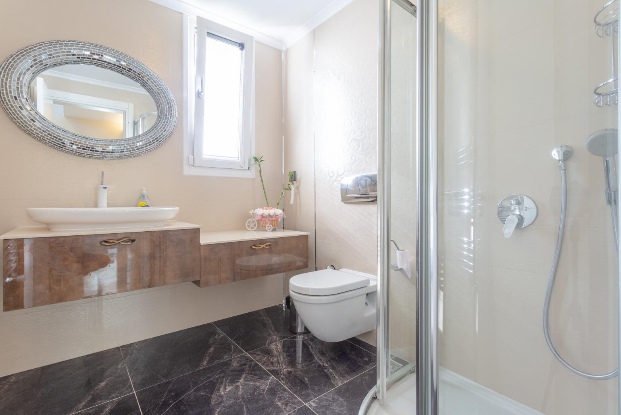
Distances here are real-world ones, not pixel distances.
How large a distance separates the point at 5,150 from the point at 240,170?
1.41 metres

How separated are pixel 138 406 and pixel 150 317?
805mm

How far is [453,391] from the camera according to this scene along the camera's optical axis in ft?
3.04

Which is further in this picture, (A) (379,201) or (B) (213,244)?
(B) (213,244)

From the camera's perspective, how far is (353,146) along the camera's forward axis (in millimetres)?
2137

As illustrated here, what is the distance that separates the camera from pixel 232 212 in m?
2.52

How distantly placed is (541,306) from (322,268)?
168cm

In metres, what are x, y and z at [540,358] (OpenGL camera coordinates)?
(0.66, -0.44, -0.89)

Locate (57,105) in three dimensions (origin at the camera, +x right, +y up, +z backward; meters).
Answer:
(-1.50, 0.60, -1.82)

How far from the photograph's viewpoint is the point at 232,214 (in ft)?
8.28

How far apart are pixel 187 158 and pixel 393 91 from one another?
165cm

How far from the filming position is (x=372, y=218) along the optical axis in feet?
6.63

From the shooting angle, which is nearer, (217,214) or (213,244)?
(213,244)

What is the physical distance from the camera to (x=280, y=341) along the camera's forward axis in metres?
2.02

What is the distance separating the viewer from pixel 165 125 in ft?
7.11

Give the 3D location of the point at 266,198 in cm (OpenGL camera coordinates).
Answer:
(-39, 8, -271)

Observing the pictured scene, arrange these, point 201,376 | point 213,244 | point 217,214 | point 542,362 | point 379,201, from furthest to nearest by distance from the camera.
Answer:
point 217,214 → point 213,244 → point 201,376 → point 379,201 → point 542,362

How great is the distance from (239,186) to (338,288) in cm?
133

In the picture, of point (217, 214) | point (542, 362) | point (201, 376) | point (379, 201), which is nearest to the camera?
point (542, 362)

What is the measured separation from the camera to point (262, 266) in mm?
2148

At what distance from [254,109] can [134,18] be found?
101 cm

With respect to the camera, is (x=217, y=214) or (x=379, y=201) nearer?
(x=379, y=201)

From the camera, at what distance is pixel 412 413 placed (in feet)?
4.08
